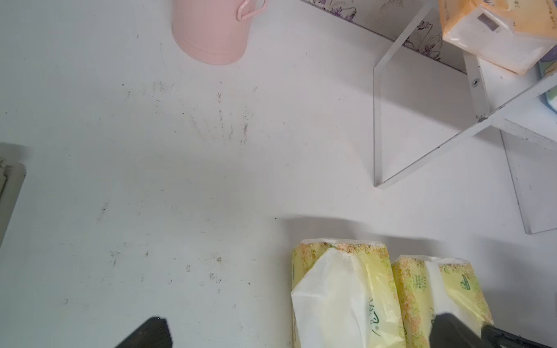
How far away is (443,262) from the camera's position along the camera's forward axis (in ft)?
0.947

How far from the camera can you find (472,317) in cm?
26.9

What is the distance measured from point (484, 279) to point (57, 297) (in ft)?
1.534

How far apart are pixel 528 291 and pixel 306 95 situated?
414 mm

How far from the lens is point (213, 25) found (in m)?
0.302

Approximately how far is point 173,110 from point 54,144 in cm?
10.7

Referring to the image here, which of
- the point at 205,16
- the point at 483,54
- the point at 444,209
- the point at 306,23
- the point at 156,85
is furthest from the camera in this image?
the point at 306,23

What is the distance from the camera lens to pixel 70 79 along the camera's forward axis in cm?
29.5

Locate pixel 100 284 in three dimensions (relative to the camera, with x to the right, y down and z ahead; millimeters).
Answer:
(-143, 84, 238)

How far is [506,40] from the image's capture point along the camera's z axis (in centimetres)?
21.6

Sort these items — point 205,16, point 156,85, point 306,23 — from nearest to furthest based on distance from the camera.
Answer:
point 205,16
point 156,85
point 306,23

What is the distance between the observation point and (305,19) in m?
0.439

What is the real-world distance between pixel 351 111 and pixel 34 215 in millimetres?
361

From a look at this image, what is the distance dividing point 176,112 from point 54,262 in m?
0.164

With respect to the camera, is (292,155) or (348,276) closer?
(348,276)

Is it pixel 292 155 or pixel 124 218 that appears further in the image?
pixel 292 155

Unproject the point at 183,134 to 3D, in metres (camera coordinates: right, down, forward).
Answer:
(-0.101, -0.040, 0.307)

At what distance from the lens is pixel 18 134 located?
0.865ft

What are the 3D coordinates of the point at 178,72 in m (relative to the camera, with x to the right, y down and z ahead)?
(-0.115, -0.111, 0.333)

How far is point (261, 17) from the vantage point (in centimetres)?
41.0

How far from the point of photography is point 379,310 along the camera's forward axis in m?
0.244

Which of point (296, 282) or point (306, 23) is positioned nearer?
point (296, 282)

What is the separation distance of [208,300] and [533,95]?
304mm
